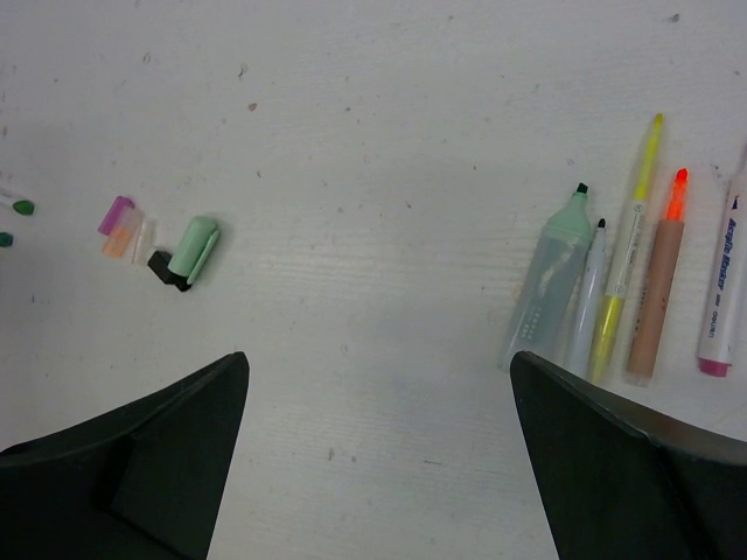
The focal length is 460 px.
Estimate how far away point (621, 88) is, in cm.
23.3
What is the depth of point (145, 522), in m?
0.085
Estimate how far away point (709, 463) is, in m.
0.061
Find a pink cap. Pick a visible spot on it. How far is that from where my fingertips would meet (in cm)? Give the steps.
Where the fingertips would meet: at (378, 342), depth ~ 14.9 cm
Pink cap: at (123, 203), depth ~ 33.4 cm
Forward = object depth - fingertip depth = 33.4 - 14.9 = 18.5 cm
Right of the fingertips ~ -18.9 cm
Down from the fingertips ~ -7.9 cm
Straight-line distance = sqrt(forward**2 + right**2 + down**2) = sqrt(18.5**2 + (-18.9)**2 + (-7.9)**2) = 27.6 cm
